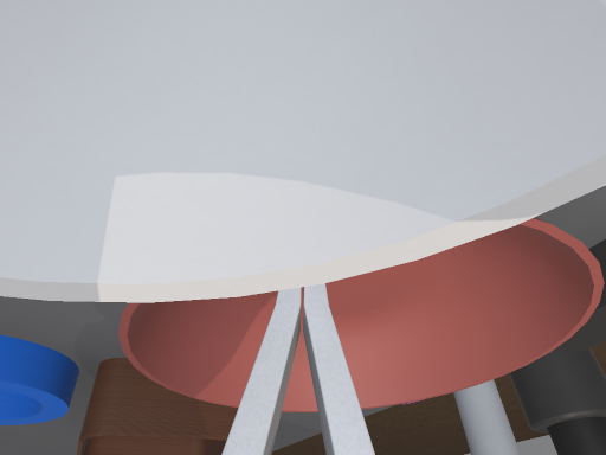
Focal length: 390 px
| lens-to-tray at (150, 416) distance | 24.5 cm |
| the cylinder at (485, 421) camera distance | 24.8 cm |
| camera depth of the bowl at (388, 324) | 22.7 cm |
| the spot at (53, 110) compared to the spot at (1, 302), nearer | the spot at (53, 110) |
